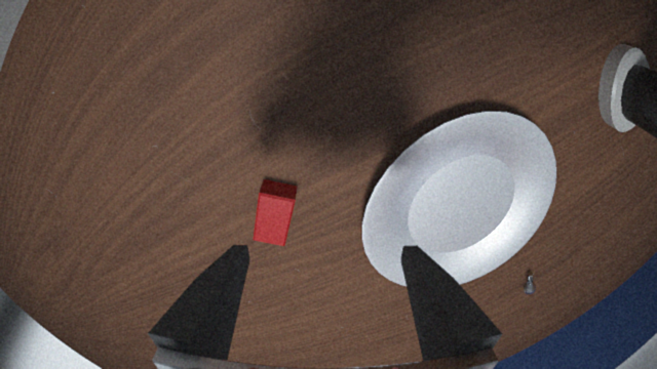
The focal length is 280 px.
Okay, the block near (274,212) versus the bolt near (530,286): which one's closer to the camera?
the block

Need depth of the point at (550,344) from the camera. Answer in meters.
0.46m

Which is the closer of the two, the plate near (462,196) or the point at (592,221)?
the plate near (462,196)

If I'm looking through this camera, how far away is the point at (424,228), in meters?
0.23m

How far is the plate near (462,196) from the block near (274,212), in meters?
0.15m

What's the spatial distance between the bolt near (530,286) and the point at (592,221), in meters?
0.13m

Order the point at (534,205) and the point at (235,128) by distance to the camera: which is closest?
the point at (235,128)

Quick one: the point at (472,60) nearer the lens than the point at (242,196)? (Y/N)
Y

